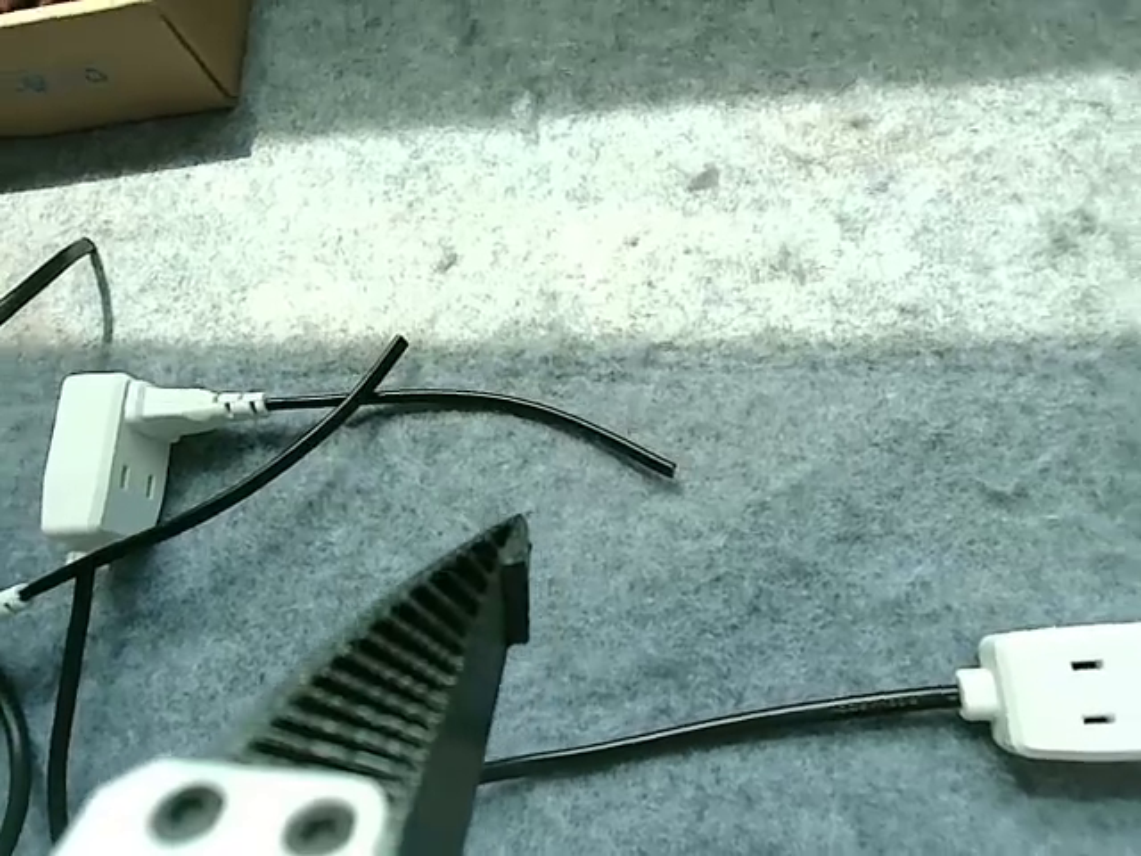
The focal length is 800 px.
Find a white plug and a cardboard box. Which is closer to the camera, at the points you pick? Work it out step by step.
White plug: at (1056, 691), depth ≈ 18.2 cm
Cardboard box: at (84, 63), depth ≈ 26.9 cm
Compare the depths: 18.2 < 26.9
Answer: white plug
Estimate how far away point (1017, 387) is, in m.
0.22
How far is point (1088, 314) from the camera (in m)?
0.22
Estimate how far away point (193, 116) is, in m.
0.29
